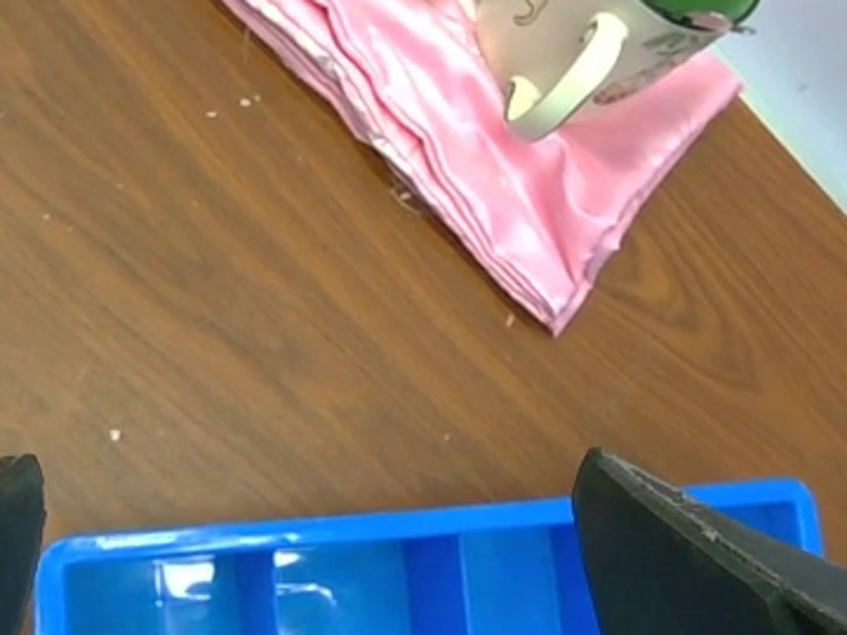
If a person nudged the pink cloth near [539, 210] into line with the gripper, toward which side of the image would they nudge it?
left
Say the robot moves its gripper 50 cm forward in the direction it's pointing. Would the fingertips end up past where they'd be level with the pink cloth near [539, 210]?
yep
